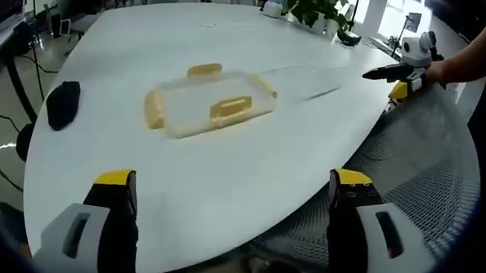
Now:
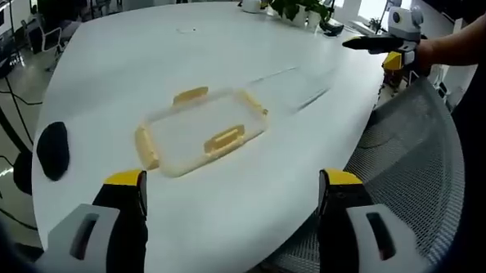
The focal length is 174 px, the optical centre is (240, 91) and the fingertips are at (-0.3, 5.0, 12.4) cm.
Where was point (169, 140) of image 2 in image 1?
[177, 106]
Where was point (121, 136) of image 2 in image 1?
[132, 98]
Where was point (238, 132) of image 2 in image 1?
[245, 104]
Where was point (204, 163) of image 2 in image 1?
[209, 129]
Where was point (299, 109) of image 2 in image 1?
[309, 98]
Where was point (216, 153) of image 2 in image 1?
[221, 120]
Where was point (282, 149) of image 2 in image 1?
[288, 130]
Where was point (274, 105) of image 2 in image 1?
[284, 93]
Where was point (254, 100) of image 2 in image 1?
[265, 82]
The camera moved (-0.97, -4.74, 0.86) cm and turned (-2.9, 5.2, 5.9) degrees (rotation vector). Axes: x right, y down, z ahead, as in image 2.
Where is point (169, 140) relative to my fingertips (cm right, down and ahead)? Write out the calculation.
Match in image 1: (177, 106)
Lens distortion: too large to triangulate
Estimated depth ≈ 21.9 cm
Right of the camera ≈ -9.8 cm
Down from the camera ≈ 6.7 cm
Offset = (right, down, depth) − fingertips = (-9.8, 6.7, 21.9) − (-0.3, 5.0, 12.4) = (-9.5, 1.7, 9.5) cm
Would closing now pinch that exact spot? no
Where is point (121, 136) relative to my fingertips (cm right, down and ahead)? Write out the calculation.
Match in image 1: (132, 98)
Lens distortion: too large to triangulate
Estimated depth ≈ 20.3 cm
Right of the camera ≈ -17.3 cm
Down from the camera ≈ 6.5 cm
Offset = (right, down, depth) − fingertips = (-17.3, 6.5, 20.3) − (-0.3, 5.0, 12.4) = (-17.0, 1.5, 7.9) cm
Would closing now pinch that exact spot? no
